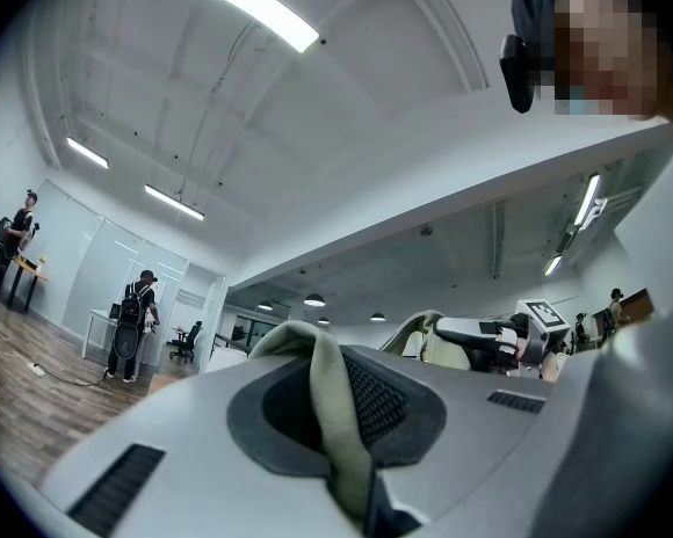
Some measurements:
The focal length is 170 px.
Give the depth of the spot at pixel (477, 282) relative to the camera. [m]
4.75

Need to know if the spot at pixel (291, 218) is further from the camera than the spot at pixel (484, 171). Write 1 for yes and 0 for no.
1

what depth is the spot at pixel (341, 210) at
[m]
1.87

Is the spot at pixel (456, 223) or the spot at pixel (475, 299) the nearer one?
spot at pixel (456, 223)

